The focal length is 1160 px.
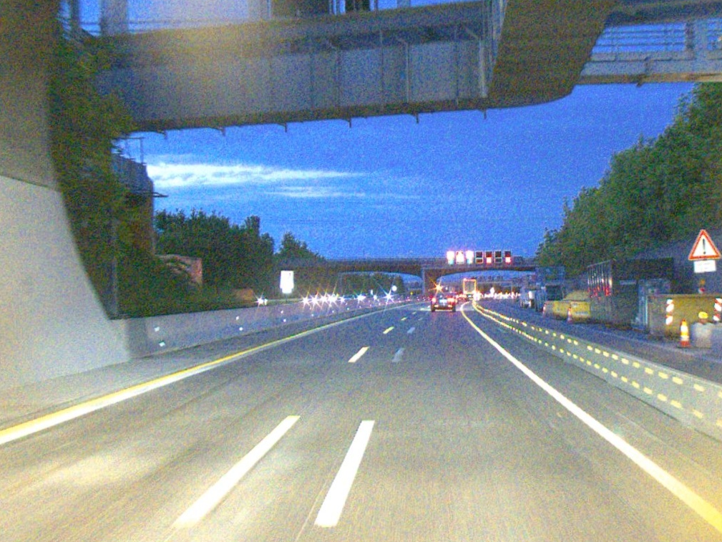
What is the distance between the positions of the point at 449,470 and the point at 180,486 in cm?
231

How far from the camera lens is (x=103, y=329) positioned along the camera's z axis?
2276 cm

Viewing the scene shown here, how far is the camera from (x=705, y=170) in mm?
44273

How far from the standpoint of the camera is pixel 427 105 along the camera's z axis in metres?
23.6

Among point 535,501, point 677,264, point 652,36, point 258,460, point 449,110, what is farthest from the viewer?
point 677,264

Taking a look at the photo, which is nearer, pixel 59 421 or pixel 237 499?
pixel 237 499

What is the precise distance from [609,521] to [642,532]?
44cm

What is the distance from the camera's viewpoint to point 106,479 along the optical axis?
9.45m

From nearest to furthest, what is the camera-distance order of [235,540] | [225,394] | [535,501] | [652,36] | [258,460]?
1. [235,540]
2. [535,501]
3. [258,460]
4. [225,394]
5. [652,36]

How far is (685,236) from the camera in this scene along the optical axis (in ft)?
148

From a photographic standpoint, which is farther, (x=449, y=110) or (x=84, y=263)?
(x=449, y=110)

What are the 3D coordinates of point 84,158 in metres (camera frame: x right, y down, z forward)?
(-4.63, -1.79, 19.81)

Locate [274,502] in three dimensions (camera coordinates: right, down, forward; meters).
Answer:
(-0.62, 1.59, 8.39)

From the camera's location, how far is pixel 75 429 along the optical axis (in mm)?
12913

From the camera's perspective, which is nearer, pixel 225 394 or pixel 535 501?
pixel 535 501

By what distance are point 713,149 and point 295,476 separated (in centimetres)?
3755

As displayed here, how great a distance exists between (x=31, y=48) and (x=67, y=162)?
431cm

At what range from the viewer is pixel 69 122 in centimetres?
2106

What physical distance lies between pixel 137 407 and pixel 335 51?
10631 mm

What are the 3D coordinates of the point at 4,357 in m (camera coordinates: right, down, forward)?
(-5.21, 1.21, 17.38)

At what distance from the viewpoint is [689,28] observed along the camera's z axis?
2871 cm

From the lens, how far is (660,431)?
12.4 meters

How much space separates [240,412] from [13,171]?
17.6ft
